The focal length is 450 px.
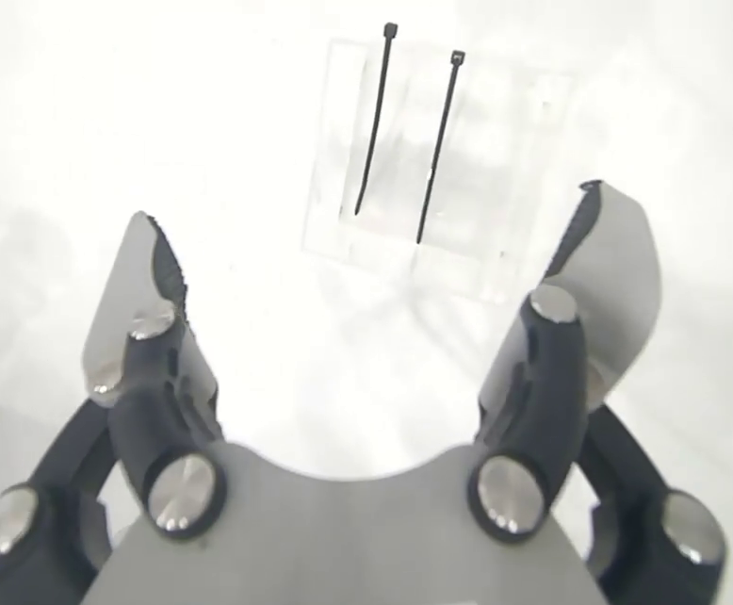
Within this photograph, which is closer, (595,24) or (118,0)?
(595,24)

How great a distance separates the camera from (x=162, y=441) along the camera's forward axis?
0.072m

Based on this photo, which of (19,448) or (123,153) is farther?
(19,448)

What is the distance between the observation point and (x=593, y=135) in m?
0.169

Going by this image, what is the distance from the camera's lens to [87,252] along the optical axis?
28.5 centimetres

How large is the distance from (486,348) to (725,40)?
6.40 inches

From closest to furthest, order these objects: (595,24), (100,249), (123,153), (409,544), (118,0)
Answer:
(409,544) < (595,24) < (118,0) < (123,153) < (100,249)

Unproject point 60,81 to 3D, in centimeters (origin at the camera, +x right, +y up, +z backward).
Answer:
(-18.6, 13.5, -23.1)

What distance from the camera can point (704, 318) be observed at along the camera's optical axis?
19.0 centimetres

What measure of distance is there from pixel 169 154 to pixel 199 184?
0.026 metres

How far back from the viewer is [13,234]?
0.298 meters

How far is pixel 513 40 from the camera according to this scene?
0.523 feet

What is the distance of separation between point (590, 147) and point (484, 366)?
118 millimetres

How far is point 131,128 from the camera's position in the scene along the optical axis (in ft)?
0.761

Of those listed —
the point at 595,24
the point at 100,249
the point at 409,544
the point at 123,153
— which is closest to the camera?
the point at 409,544

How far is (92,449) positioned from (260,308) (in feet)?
0.607

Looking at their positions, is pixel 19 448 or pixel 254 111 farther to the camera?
pixel 19 448

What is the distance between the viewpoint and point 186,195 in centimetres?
24.2

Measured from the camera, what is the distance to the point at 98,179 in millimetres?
256

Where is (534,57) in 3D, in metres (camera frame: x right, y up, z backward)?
(0.073, 0.104, -0.160)

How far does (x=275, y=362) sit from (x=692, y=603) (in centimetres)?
22.2

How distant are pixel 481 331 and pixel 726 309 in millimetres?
101

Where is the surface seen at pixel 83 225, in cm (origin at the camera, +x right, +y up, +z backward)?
(-18.8, 5.3, -27.6)
